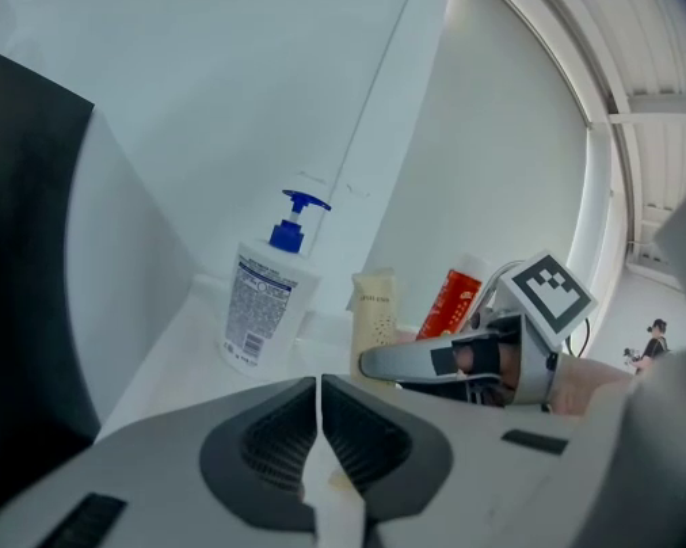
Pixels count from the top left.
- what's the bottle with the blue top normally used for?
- It's a pump bottle, normally used to dispense a liquid such as lotion or soap.
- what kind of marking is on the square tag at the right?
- It has a blocky black and white fiducial-style pattern.
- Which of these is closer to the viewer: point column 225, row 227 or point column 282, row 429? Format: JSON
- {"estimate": "point column 282, row 429"}
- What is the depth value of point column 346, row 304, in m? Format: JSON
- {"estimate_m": 0.355}
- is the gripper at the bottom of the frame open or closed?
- It looks closed or almost closed, with the two black fingertips nearly touching.
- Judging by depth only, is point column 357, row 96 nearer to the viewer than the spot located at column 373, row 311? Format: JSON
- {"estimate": false}
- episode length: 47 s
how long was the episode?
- The episode was 47 s long.
